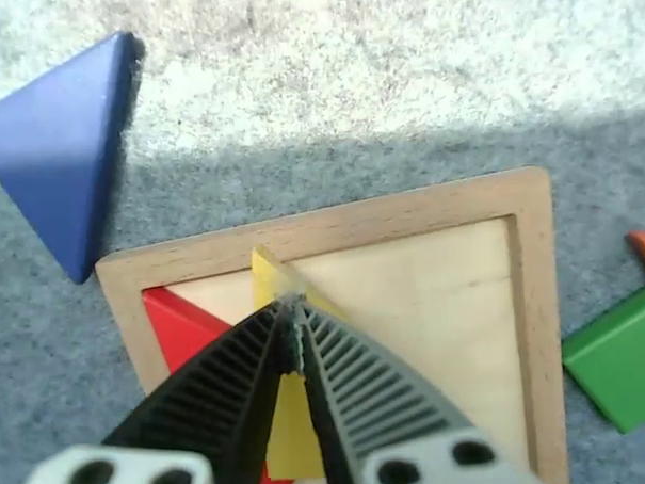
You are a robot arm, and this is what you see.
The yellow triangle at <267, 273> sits 130 mm from the camera.
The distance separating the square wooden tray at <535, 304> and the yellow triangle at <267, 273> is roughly 76 mm.
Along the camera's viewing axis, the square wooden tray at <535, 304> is 135 mm out.
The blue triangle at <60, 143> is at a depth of 121 mm.
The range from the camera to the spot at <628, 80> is 124 mm.
